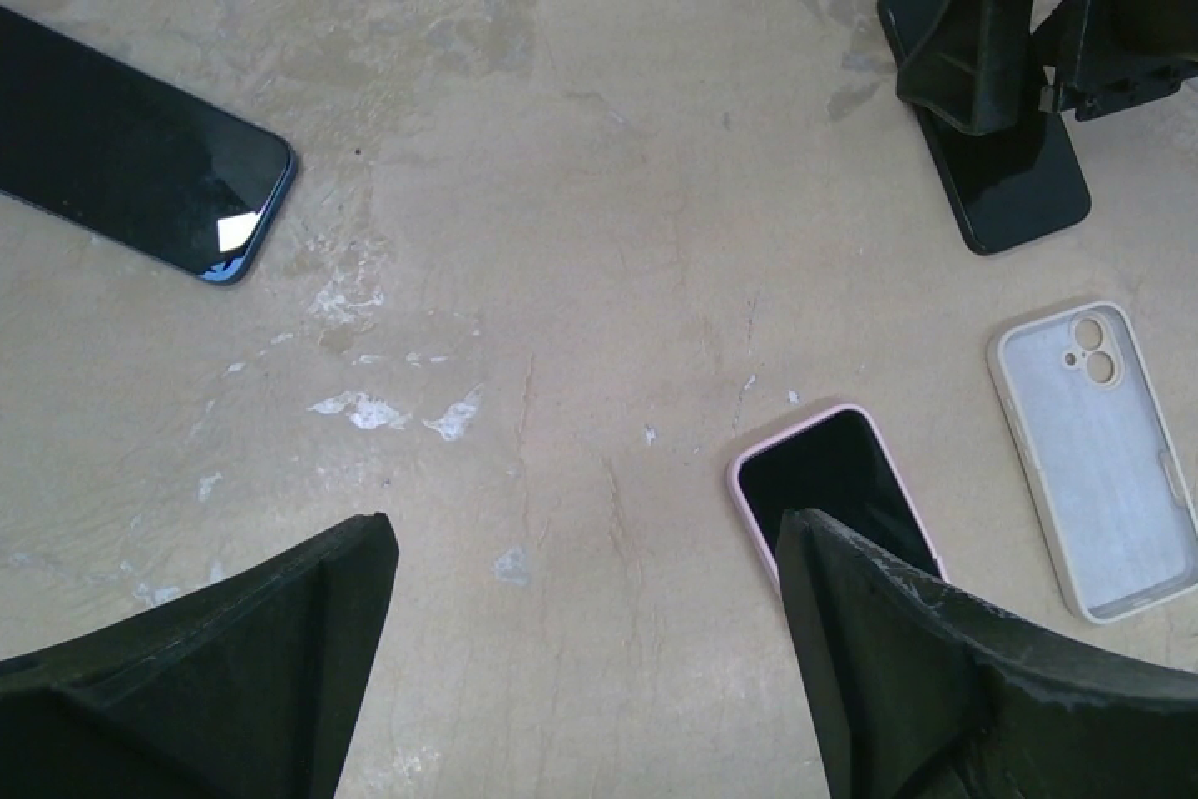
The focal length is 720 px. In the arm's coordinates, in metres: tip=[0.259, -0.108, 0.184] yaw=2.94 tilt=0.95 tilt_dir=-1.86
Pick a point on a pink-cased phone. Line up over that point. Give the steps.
Pink-cased phone: at (799, 428)
Where the gripper would land: (559, 504)
Offset right in the image ~ 0.109 m
Offset up in the image ~ 0.035 m
Image right, in the arm's axes = (cos(yaw), sin(yaw)) = (cos(2.94), sin(2.94)) = (-0.980, 0.200)
Image up, in the arm's axes = (-sin(yaw), cos(yaw)) = (-0.200, -0.980)
Move = offset right * image right + offset up * image up = 0.109 * (-0.980, 0.200) + 0.035 * (-0.200, -0.980) = (-0.114, -0.013) m
Goal = tip + move = (0.259, -0.108) + (-0.114, -0.013) = (0.145, -0.121) m
Distance to move = sqrt((-0.114)**2 + (-0.013)**2) = 0.115 m
Lined up before the move (within 0.02 m)? 0.115 >= 0.02, so no
